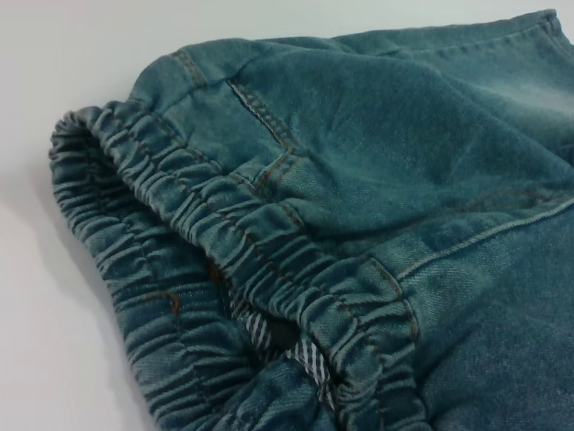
Find the depth of the gathered waistband located at (x=222, y=262). I need it in inches. Digits only.

8.3

Point (x=421, y=175) is further than point (x=39, y=209) by how much? I need it in inches. Digits only.

1.7

What's nearer the camera in this picture, point (x=25, y=393) or point (x=453, y=185)?

point (x=25, y=393)

Say whether point (x=385, y=124) is located less than 6.4 in from the camera that shot this.

no

quick check: point (x=117, y=221) or point (x=170, y=98) closer to cam?

point (x=117, y=221)

